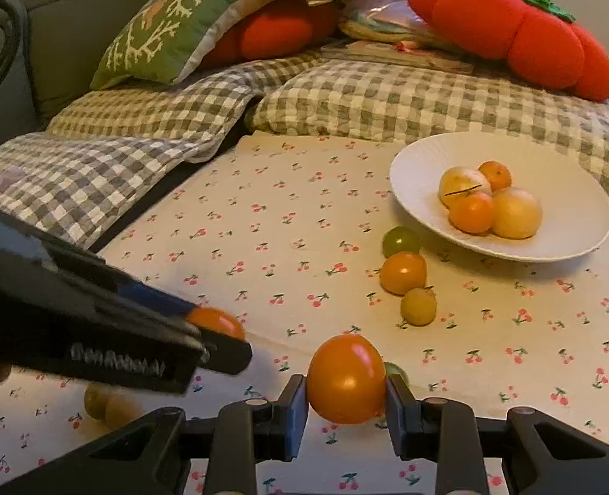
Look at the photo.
[INFO] depth at the spot at pixel (313, 80): 520 mm
[INFO] the rounder orange tomato at (345, 378) distance from the spot at pixel (525, 308): 208 mm
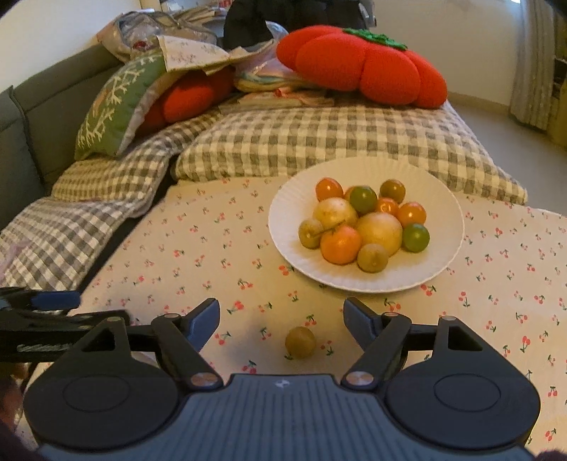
[INFO] depth at the white plate at (439, 199): 259 mm
[INFO] the spot at pixel (280, 164) distance from the white plate at (439, 199): 237 mm
